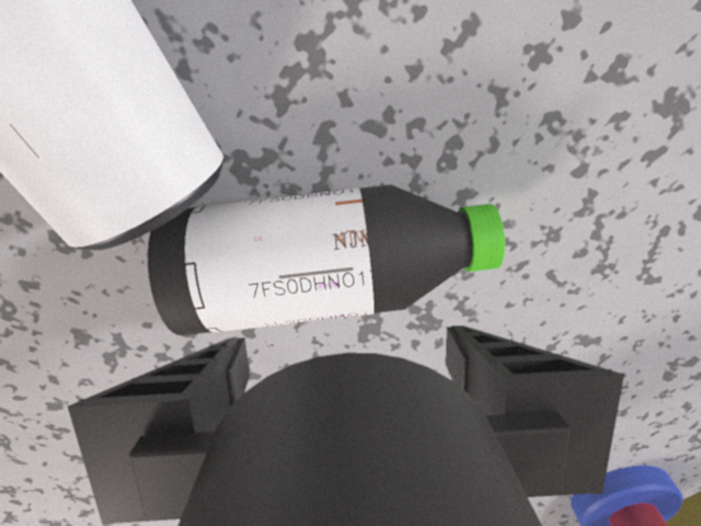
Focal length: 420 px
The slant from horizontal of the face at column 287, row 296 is 2 deg.
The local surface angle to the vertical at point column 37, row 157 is 85 deg.
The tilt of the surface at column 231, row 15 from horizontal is 0 deg.
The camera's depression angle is 56 deg.
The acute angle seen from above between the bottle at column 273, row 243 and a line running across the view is 5 deg.
